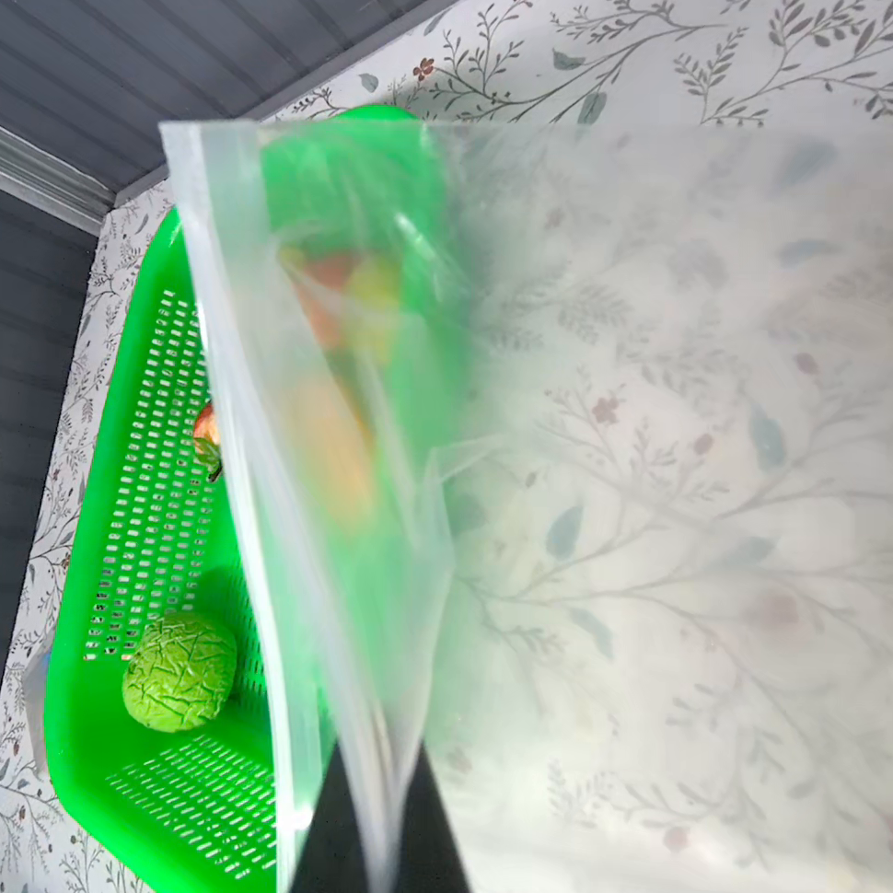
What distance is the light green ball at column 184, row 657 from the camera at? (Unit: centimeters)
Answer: 38.1
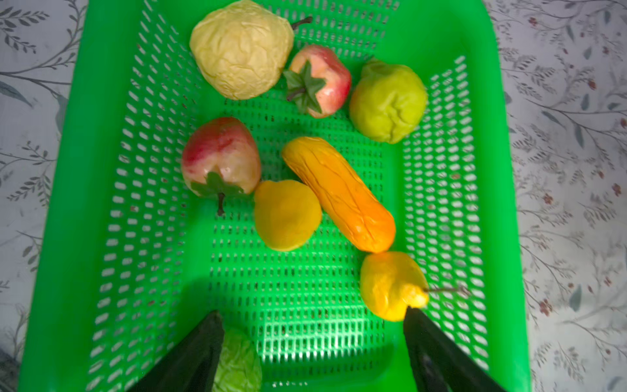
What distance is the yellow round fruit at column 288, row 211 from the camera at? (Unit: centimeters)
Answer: 16.4
